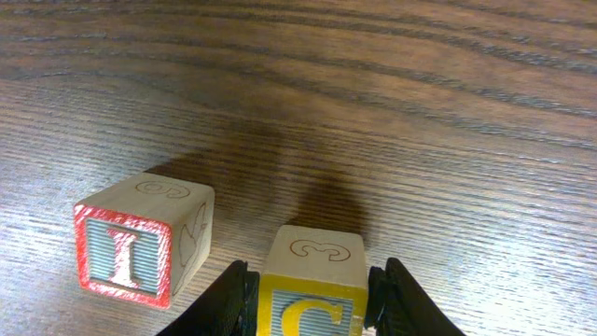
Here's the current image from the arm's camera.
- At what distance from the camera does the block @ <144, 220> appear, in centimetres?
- About 8 cm from the camera.
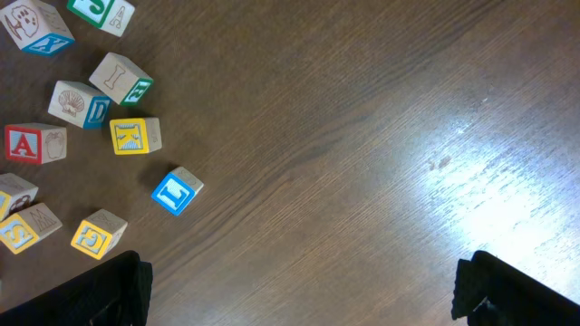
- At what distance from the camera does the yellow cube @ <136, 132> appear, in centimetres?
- About 25 cm from the camera.
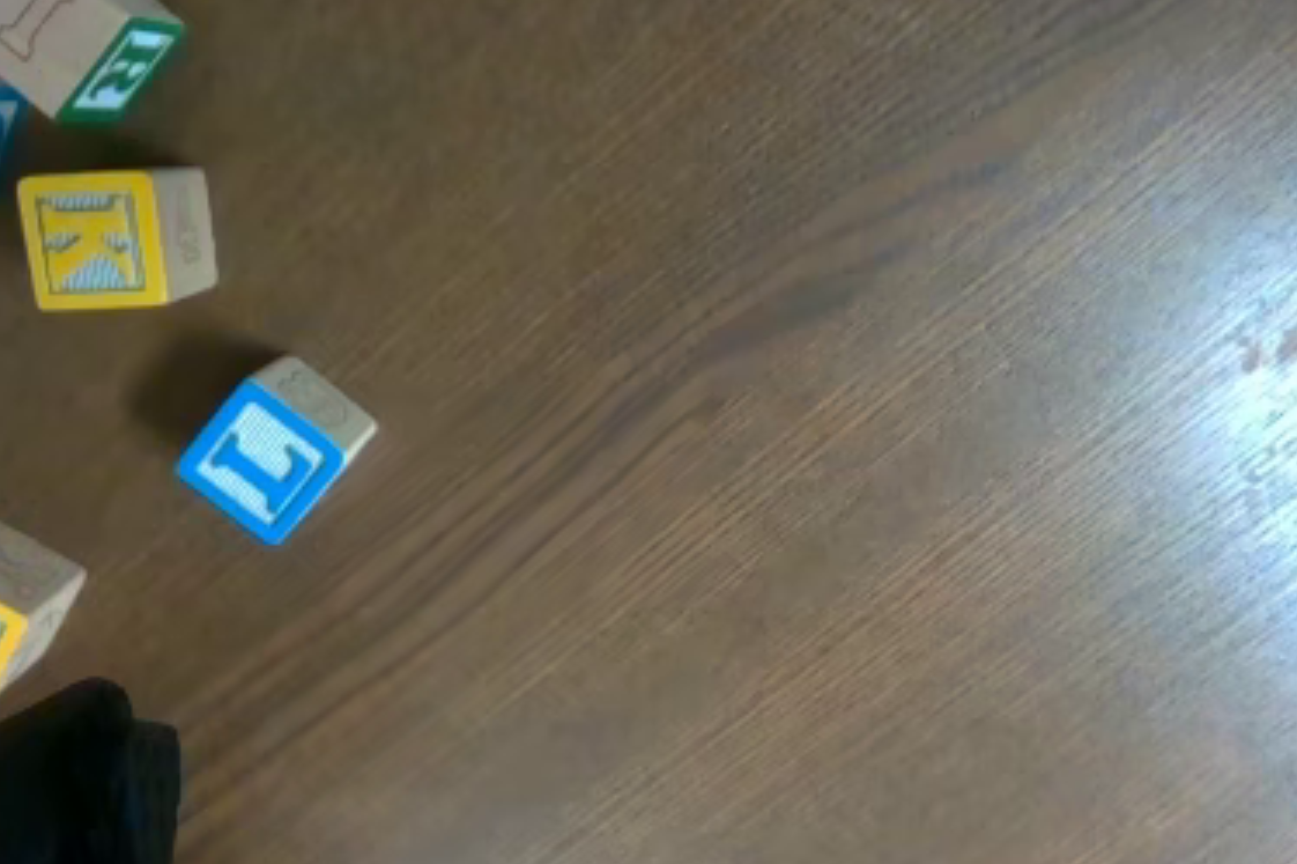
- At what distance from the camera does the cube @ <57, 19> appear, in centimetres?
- About 25 cm from the camera.
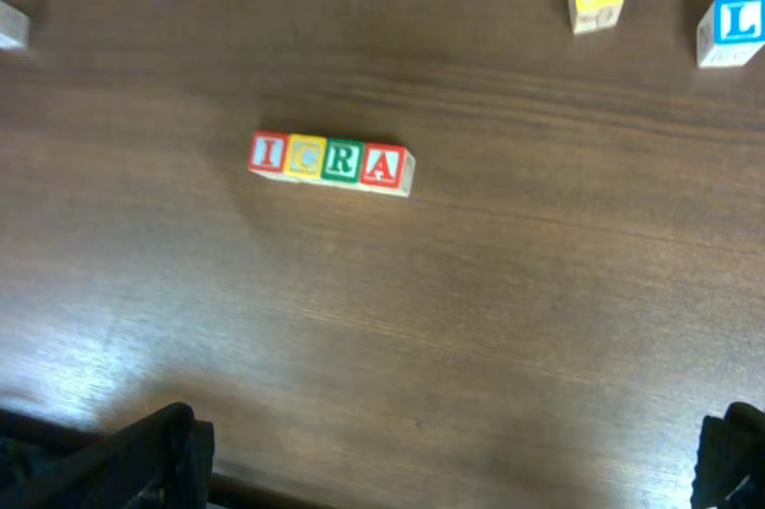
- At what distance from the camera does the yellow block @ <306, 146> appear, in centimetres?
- About 35 cm from the camera.
